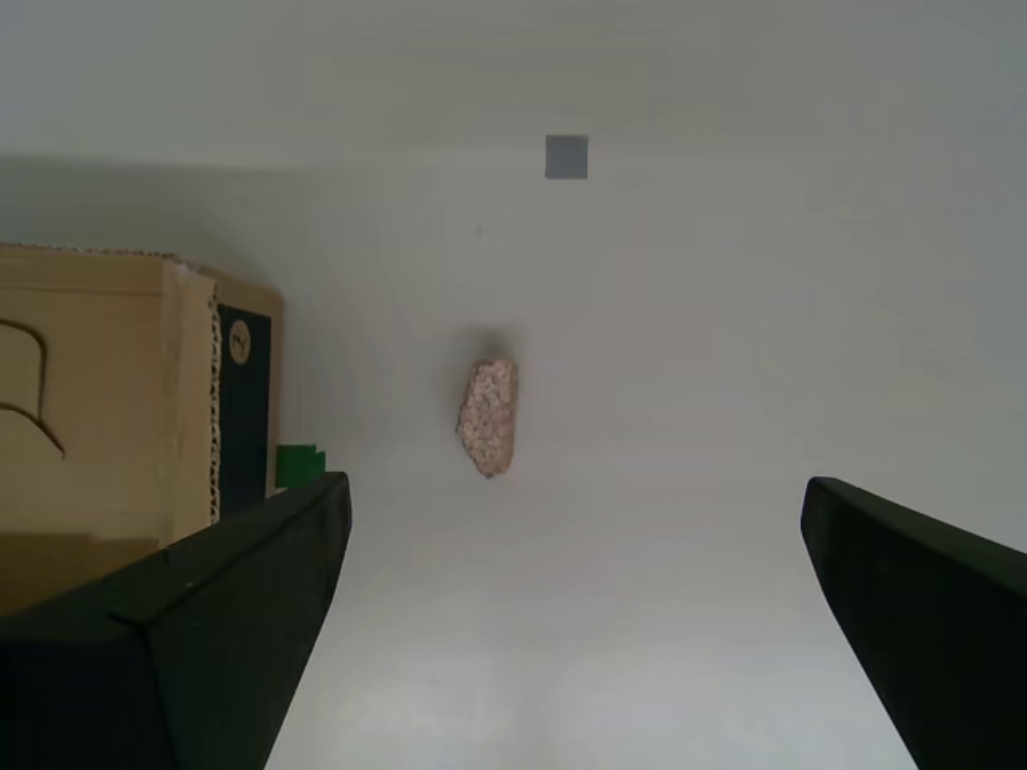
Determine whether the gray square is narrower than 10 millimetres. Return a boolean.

False

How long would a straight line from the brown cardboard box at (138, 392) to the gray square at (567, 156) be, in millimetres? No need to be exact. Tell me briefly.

About 282 millimetres.

